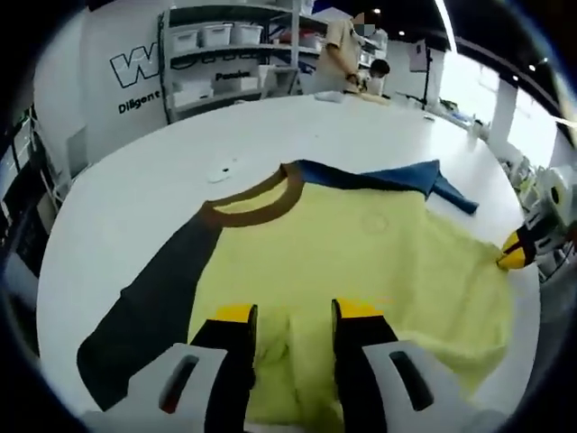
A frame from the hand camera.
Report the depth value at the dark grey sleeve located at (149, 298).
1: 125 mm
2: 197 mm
1
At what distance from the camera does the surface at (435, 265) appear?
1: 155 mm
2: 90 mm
1
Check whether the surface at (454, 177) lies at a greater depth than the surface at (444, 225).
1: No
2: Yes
2
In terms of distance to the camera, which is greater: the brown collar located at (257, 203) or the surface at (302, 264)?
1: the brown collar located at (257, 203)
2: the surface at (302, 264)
1
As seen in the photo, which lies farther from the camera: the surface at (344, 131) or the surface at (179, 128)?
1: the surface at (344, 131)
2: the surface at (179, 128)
2
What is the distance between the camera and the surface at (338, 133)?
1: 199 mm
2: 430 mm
2
